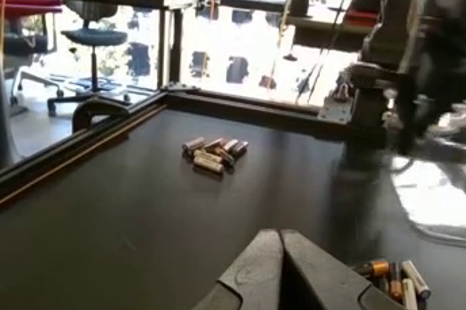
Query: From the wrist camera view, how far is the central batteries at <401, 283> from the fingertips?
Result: 30.3 cm away.
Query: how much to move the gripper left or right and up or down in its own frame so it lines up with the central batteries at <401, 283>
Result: You'd move 13.8 cm right and 15.8 cm down.
